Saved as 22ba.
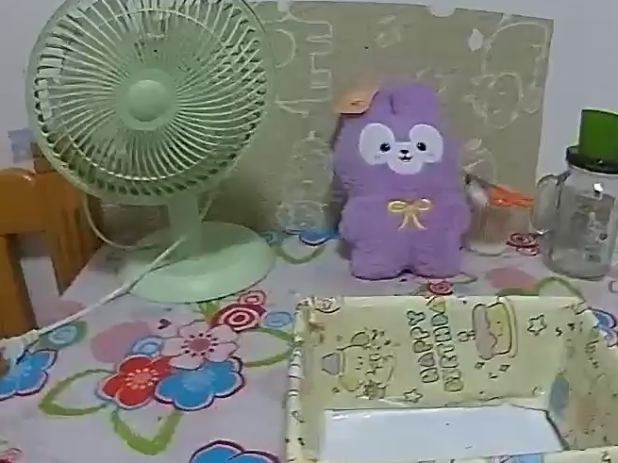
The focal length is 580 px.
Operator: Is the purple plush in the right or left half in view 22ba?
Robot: Right
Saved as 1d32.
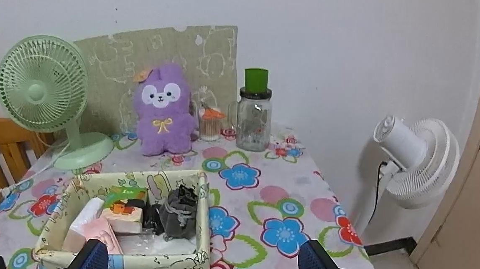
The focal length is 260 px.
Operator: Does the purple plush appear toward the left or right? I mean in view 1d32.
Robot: Left
